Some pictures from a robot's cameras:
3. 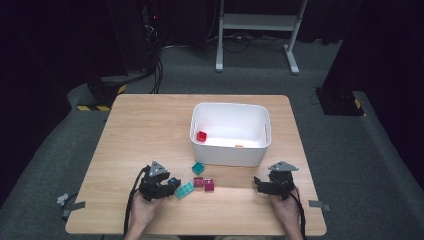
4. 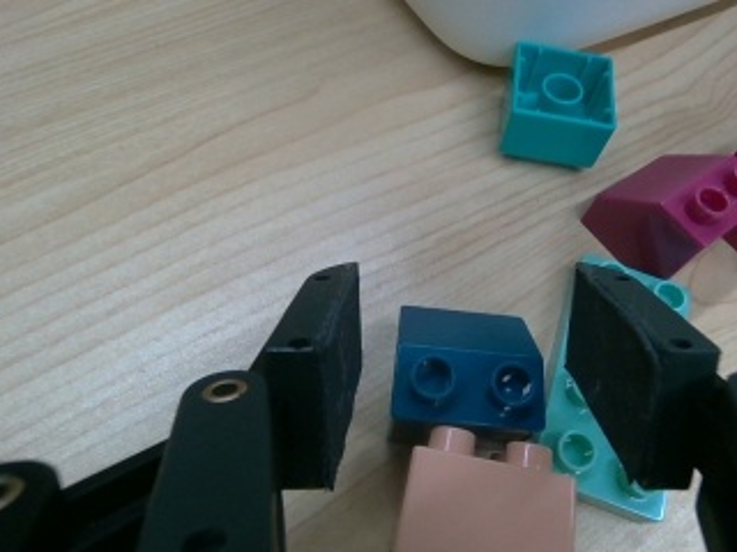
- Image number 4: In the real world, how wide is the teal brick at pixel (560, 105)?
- 3.4 cm.
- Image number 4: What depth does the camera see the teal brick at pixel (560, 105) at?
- 15.3 cm.
